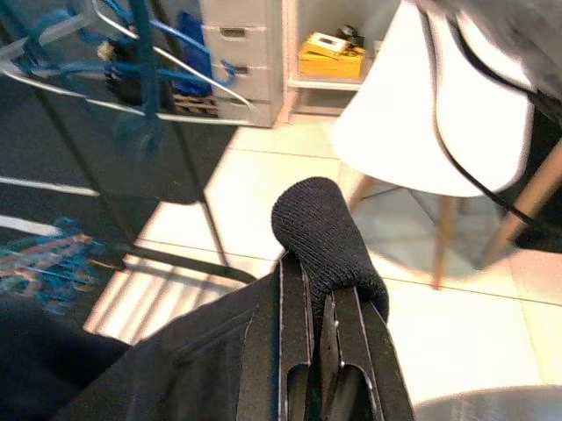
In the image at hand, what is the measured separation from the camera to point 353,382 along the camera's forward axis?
67mm

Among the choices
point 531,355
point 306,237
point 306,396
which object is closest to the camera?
point 306,396

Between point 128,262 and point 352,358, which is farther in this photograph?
point 128,262

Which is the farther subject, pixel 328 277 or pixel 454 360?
pixel 454 360

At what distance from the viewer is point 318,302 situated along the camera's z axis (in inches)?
3.24

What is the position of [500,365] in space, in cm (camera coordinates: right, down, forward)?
(54.8, 40.4, 92.4)

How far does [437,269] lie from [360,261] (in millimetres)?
1062

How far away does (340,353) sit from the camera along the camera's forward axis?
69 mm

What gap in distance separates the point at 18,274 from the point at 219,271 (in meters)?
0.619

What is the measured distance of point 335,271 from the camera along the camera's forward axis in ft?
0.279

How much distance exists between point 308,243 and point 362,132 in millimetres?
883

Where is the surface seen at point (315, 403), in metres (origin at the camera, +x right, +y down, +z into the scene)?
(0.006, 0.039, 0.071)

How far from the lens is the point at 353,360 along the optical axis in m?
0.067

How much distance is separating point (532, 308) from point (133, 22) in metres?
1.174

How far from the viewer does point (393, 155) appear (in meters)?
0.878

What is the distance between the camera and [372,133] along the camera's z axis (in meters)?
0.913

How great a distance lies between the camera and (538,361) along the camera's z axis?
921 millimetres

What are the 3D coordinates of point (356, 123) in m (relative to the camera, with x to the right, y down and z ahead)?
(0.180, -0.226, 0.946)

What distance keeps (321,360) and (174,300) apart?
3.438 ft

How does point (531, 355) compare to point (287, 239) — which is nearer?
point (287, 239)

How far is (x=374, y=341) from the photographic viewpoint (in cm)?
7.3

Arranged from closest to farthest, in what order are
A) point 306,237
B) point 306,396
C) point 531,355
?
point 306,396
point 306,237
point 531,355

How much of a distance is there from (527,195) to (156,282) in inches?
40.88
